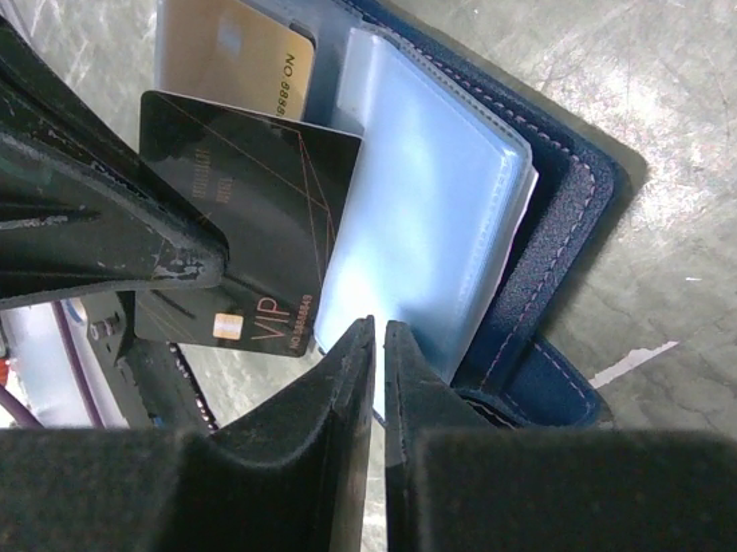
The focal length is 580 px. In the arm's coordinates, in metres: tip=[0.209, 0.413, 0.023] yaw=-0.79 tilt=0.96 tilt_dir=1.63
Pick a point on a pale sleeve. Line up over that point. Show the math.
Pale sleeve: at (426, 223)
Going straight down, the gripper lands at: (409, 321)
Offset right in the picture ≈ 0.013 m
Offset up in the picture ≈ 0.031 m
Picture right, in the arm's axes = (cos(yaw), sin(yaw)) = (cos(-0.79), sin(-0.79)) = (0.704, -0.710)
Picture up, in the arm's axes = (-sin(yaw), cos(yaw)) = (0.710, 0.704)
Move = offset right × picture right + offset up × picture up = 0.013 × (0.704, -0.710) + 0.031 × (0.710, 0.704) = (0.031, 0.013) m
Goal = tip + move = (0.209, 0.413) + (0.031, 0.013) = (0.240, 0.426) m
Length of the move = √(0.031² + 0.013²) = 0.034 m
Lined up before moving (within 0.02 m)? 0.034 ≥ 0.02, so no
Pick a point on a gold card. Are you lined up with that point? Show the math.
Gold card: at (225, 40)
Going straight down, the gripper lands at: (409, 321)
Offset right in the picture ≈ -0.043 m
Offset up in the picture ≈ 0.072 m
Picture right, in the arm's axes = (cos(yaw), sin(yaw)) = (cos(-0.79), sin(-0.79)) = (0.704, -0.710)
Picture up, in the arm's axes = (-sin(yaw), cos(yaw)) = (0.710, 0.704)
Move = offset right × picture right + offset up × picture up = -0.043 × (0.704, -0.710) + 0.072 × (0.710, 0.704) = (0.021, 0.081) m
Goal = tip + move = (0.209, 0.413) + (0.021, 0.081) = (0.230, 0.494) m
Length of the move = √(0.021² + 0.081²) = 0.084 m
Lined up (within 0.02 m)? 0.084 ≥ 0.02, so no
